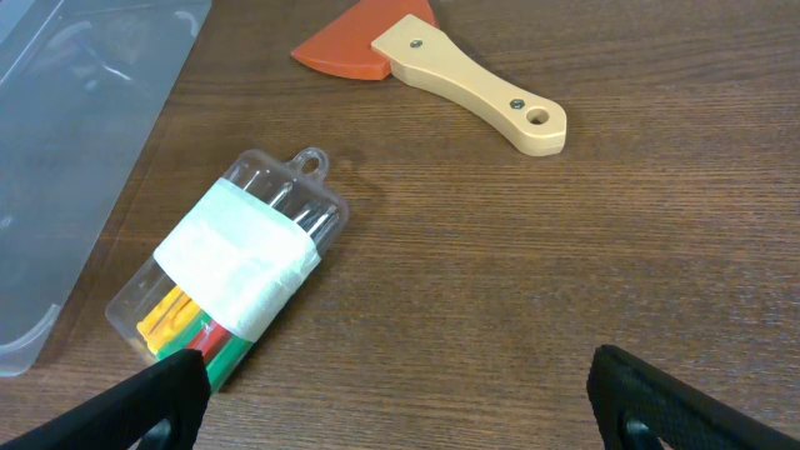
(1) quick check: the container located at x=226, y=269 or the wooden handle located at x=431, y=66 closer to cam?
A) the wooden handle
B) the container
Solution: B
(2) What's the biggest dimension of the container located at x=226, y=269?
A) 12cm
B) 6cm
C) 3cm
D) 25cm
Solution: A
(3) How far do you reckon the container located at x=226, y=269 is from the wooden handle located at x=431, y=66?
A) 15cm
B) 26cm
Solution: A
